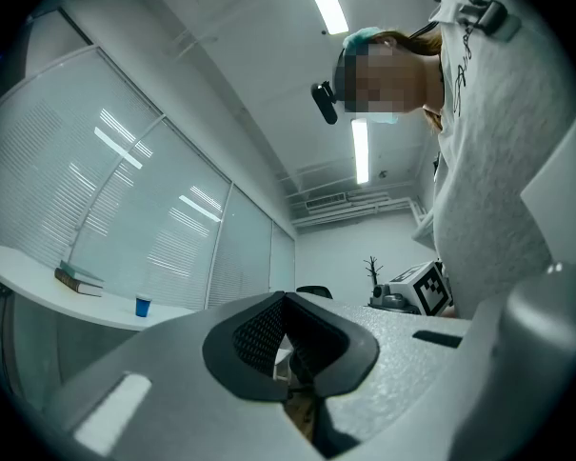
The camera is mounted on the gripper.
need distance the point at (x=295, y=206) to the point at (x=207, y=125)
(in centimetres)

274.0 centimetres.

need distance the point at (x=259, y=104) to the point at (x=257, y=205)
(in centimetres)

155.7 centimetres.

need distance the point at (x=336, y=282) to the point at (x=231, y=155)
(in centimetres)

302.5 centimetres.

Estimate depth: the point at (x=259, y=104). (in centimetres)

164.4 centimetres.

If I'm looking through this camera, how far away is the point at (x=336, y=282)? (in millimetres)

2894 millimetres.

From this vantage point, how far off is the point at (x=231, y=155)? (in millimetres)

1782 millimetres.

